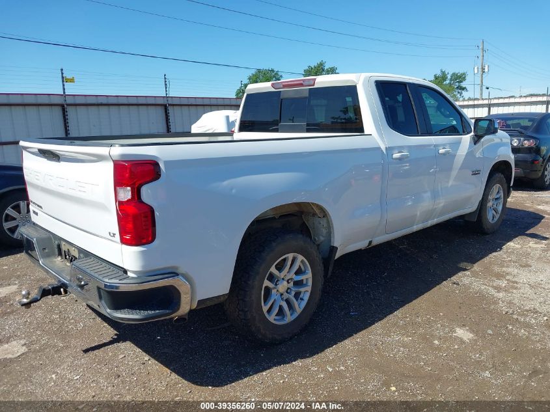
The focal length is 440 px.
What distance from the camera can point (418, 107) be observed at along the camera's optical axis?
4.62 metres

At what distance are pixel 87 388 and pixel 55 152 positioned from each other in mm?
1592

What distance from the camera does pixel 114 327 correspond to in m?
3.70

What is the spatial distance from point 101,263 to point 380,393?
195cm

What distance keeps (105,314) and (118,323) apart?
1.28 m

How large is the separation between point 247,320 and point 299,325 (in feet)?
1.78

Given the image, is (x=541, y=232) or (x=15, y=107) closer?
(x=541, y=232)

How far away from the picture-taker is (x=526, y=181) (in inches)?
399

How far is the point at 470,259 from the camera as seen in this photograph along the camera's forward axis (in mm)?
5207

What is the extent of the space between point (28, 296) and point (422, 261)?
4016mm

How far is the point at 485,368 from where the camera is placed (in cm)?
307

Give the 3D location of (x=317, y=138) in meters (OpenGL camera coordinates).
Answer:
(0.33, 0.52, -3.41)

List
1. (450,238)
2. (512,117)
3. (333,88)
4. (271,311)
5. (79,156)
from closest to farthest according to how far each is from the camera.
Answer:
(79,156) → (271,311) → (333,88) → (450,238) → (512,117)

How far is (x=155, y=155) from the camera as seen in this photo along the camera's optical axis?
8.16ft

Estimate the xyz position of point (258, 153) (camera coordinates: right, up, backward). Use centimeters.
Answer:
(-11, 35, -296)

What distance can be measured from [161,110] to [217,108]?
8.86 feet

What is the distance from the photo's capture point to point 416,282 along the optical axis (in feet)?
14.9

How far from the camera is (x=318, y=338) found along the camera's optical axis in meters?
3.47

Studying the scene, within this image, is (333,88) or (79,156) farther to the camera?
(333,88)

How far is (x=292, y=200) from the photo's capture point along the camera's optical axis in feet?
10.5

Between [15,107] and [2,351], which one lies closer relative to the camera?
[2,351]

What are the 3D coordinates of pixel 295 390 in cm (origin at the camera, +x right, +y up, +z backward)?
(13, -119, -283)

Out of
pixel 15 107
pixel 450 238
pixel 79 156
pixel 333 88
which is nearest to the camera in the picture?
pixel 79 156
